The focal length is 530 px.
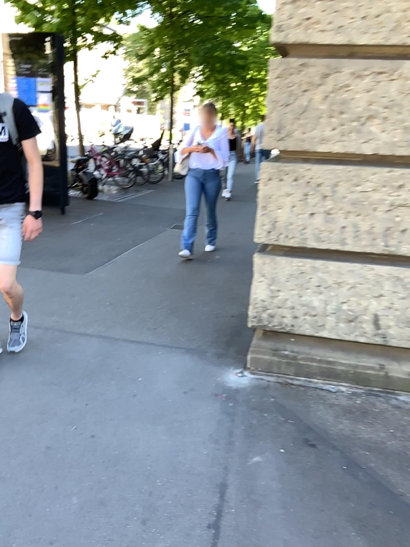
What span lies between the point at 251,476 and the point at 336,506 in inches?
14.1

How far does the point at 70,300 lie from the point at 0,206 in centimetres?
145

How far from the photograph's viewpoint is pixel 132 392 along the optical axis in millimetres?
2861

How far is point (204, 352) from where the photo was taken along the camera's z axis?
11.3ft

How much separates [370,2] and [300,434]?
209cm

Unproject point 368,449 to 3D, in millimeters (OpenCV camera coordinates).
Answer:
(766, 827, 2489)

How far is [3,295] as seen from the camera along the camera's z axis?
3.07 m

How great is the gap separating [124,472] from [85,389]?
29.1 inches

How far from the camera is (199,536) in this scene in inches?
73.8

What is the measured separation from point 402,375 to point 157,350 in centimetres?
149

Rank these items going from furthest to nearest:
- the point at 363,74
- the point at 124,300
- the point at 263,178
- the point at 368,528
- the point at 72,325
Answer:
the point at 124,300
the point at 72,325
the point at 263,178
the point at 363,74
the point at 368,528

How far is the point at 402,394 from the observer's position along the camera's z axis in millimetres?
2969

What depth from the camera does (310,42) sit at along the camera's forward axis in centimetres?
267

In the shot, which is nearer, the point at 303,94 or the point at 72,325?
the point at 303,94

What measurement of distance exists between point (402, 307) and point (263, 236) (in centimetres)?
84

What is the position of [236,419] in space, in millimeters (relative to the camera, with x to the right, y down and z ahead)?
(160, 739, 2672)

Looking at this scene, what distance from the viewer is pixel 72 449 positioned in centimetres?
231

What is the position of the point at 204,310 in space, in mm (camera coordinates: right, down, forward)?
(-5, 293, 4193)

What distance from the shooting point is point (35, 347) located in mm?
3309

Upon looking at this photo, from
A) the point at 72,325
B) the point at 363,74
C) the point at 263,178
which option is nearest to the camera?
the point at 363,74

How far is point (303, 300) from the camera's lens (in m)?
3.01

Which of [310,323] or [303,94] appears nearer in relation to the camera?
[303,94]

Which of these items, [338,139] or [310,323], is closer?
[338,139]
